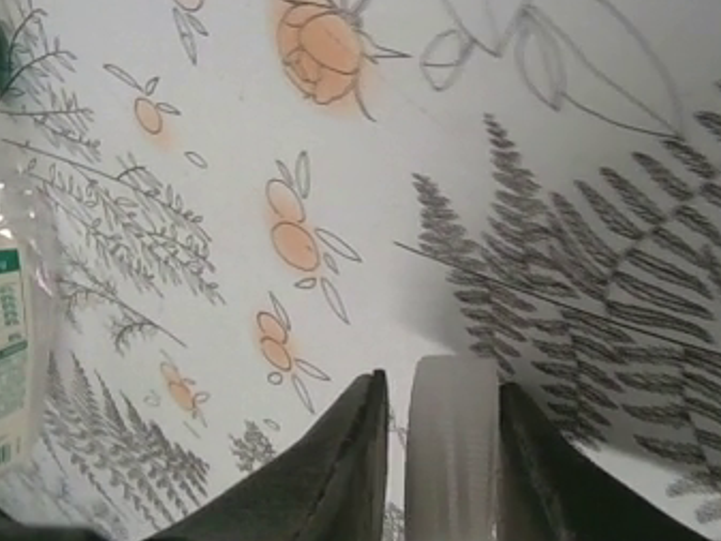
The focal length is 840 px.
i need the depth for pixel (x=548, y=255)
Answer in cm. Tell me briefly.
From the lens, pixel (x=548, y=255) is about 12.4cm away.
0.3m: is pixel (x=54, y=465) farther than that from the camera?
yes
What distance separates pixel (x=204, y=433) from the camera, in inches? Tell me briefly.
Looking through the camera, pixel (x=204, y=433) is about 9.8in away.
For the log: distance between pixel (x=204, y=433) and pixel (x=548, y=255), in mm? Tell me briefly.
The real-world distance between pixel (x=204, y=433) and pixel (x=548, y=255) is approximately 152mm.
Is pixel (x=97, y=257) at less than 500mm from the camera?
yes
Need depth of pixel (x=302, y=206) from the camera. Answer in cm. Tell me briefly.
Pixel (x=302, y=206) is at a depth of 16.0cm.
